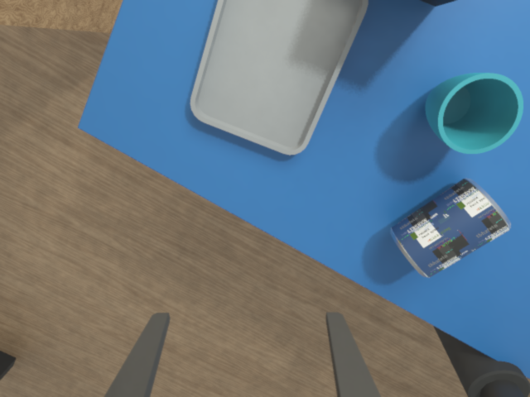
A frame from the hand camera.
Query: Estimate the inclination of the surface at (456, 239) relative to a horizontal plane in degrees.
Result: 10
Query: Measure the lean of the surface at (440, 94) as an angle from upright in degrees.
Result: 4
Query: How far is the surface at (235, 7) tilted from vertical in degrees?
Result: 90
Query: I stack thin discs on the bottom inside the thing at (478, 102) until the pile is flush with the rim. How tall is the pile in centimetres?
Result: 7.2
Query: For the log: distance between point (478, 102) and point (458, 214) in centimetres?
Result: 12.4
